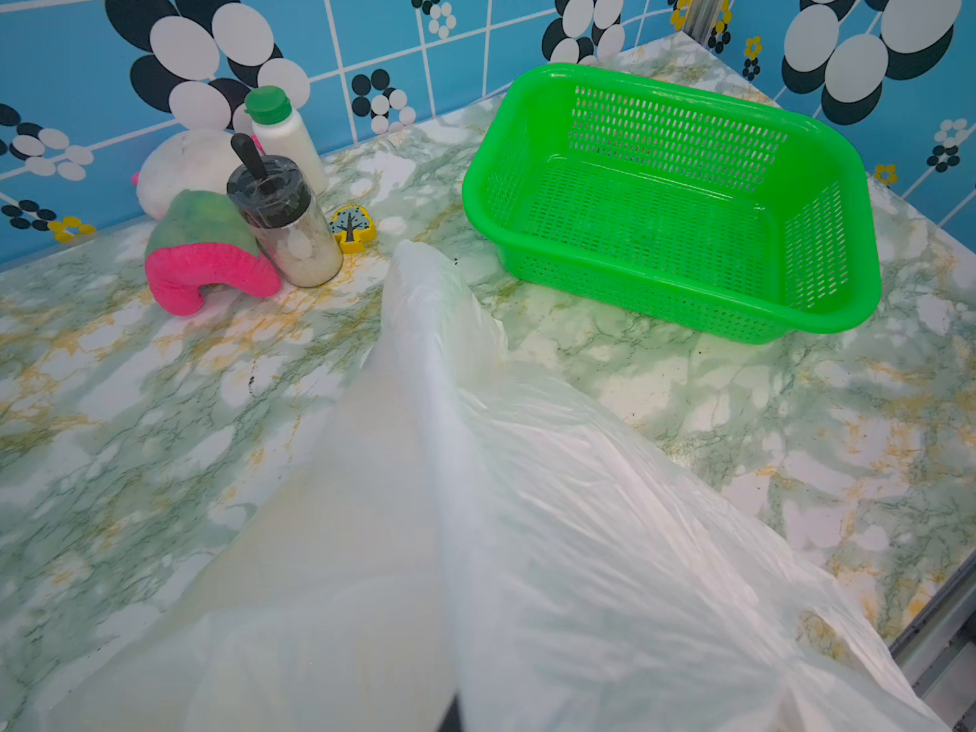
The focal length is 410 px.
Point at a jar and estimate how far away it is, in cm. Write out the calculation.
Location: (274, 202)
Edges: (257, 239), (316, 203)
Span in pixels = √((316 − 257)² + (239 − 203)²) = 69 px
Physical span ≈ 6.1 cm
Distance = focal length × physical span / span in pixels = 410 × 6.1 / 69 = 36.2 cm
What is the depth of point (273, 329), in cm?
42.1
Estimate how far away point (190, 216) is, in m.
0.39
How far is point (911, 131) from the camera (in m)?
0.55
